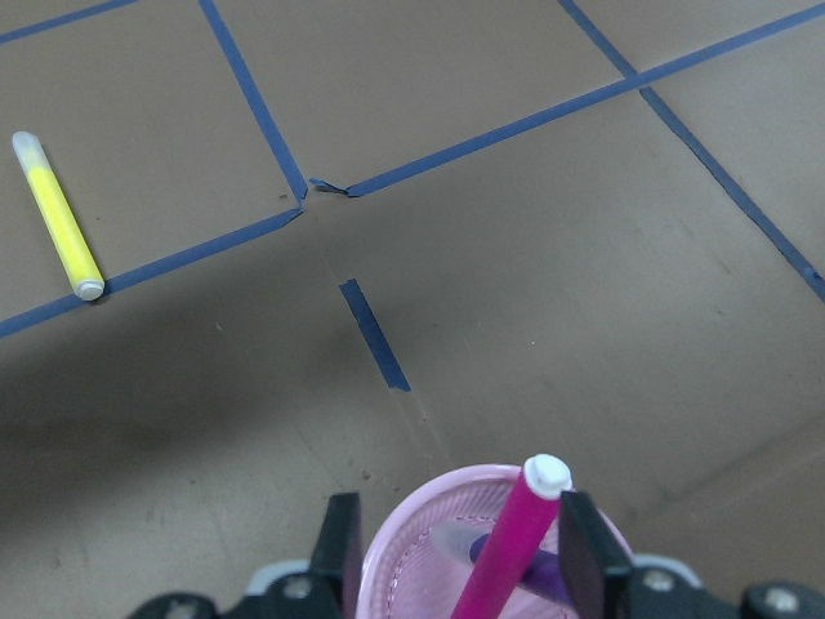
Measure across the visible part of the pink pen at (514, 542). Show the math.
Real size ≈ 1.5 cm
Edges: (491, 531), (534, 552)
Size in the image = sqrt((534 - 491)^2 + (552 - 531)^2) = 48 px
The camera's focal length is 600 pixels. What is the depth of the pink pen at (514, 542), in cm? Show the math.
Distance from the camera = focal length * real size / size in the image = 600 * 1.5 / 48 = 18.8 cm
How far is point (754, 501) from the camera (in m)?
0.287
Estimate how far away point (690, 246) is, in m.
0.351
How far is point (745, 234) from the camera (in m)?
0.355
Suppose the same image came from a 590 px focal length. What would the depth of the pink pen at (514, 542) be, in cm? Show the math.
Distance from the camera = focal length * real size / size in the image = 590 * 1.5 / 48 = 18.4 cm
